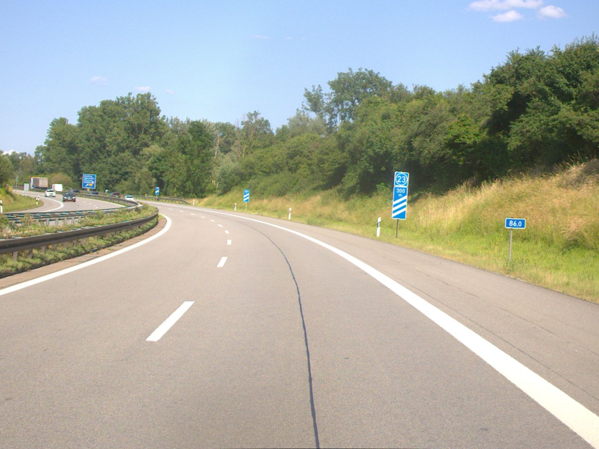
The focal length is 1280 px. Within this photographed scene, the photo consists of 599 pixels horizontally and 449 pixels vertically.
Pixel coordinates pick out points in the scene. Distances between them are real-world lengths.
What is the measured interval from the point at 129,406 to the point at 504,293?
12896mm

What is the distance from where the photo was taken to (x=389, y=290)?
23.2 metres

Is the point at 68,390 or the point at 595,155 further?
the point at 595,155

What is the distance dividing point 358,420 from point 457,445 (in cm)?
112

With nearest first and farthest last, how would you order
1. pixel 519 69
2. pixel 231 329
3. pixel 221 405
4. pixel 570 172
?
pixel 221 405
pixel 231 329
pixel 570 172
pixel 519 69

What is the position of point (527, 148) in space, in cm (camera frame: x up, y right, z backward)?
(410, 1233, -6921)

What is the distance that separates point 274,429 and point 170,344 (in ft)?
18.4

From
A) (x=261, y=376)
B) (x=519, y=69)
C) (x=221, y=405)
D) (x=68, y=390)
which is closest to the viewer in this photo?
(x=221, y=405)

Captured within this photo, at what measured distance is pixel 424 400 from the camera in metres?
10.0

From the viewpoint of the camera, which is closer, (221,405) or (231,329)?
(221,405)

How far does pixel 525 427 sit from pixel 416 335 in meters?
6.21

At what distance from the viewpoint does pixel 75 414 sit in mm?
9513

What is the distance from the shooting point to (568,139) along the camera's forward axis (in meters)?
60.0

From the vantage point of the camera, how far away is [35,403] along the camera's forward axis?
10054 millimetres

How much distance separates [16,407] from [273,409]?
2015mm

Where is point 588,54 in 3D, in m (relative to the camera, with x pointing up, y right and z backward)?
(7.33, 12.53, -55.45)

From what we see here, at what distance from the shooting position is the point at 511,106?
207 feet

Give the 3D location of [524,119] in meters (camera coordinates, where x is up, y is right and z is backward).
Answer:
(5.60, 12.04, -68.50)

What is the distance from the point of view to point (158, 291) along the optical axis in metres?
23.0

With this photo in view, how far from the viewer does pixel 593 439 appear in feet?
27.6

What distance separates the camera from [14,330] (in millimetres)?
16005

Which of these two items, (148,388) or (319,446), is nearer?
(319,446)

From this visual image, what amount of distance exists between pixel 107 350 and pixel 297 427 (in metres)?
5.30
